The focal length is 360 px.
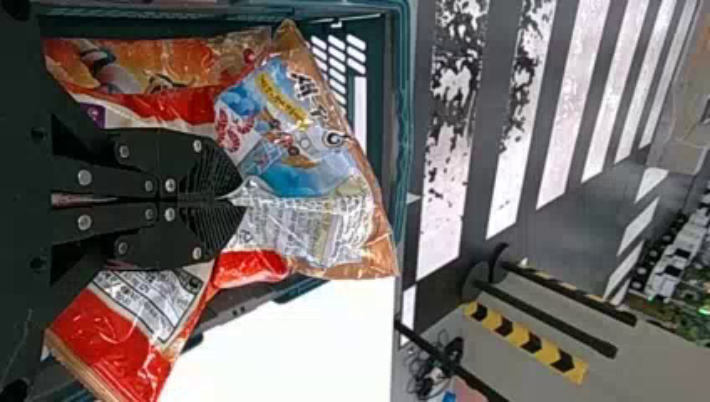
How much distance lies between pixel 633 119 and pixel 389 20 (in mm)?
4923

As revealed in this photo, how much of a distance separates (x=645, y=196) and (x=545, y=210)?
164.69 inches

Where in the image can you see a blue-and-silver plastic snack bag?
(305, 168)

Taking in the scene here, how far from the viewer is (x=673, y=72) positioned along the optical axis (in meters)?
4.533

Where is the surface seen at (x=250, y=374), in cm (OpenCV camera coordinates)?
(-13.7, 22.9, 47.3)

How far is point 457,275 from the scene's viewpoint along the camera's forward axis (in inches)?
94.71

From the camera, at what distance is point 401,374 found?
2323mm

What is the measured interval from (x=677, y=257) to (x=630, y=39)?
276.38 inches

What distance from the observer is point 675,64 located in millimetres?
4457

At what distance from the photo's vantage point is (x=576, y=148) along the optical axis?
10.319 ft

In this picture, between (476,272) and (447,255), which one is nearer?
(447,255)

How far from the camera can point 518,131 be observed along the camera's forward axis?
2.346 meters

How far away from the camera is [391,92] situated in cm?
28.2

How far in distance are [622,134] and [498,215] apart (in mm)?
2498

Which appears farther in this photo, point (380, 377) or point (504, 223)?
point (504, 223)

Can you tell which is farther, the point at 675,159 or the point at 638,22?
the point at 675,159

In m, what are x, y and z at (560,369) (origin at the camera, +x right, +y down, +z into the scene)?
(1.218, 1.013, 2.140)

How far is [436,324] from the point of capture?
95.30 inches
